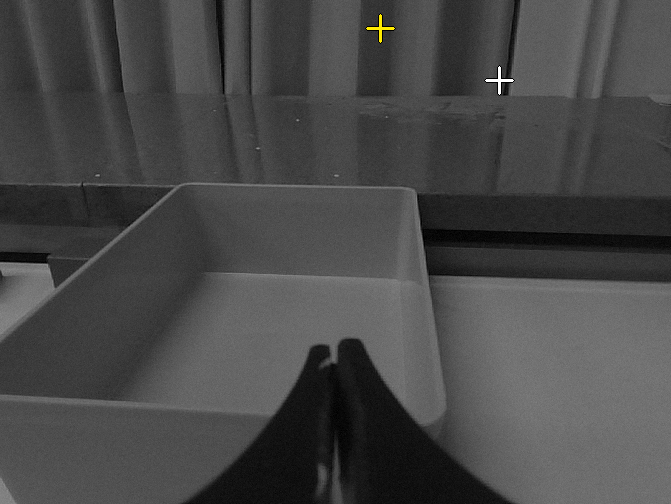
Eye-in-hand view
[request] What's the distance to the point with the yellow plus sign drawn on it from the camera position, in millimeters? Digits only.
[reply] 966
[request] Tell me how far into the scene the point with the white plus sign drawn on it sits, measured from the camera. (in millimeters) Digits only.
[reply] 975
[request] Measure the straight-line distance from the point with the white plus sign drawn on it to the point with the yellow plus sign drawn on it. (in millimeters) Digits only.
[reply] 245
